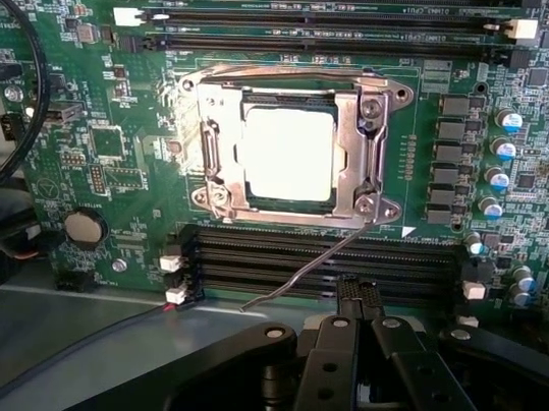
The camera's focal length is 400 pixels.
1. Compared to 0.07 m, is the cpu located at (291, 154) wider?
No
2. How long would a straight line from the green motherboard located at (103, 136) to the cpu located at (291, 154) be? In metres, please. A rough figure will do.
0.09 m
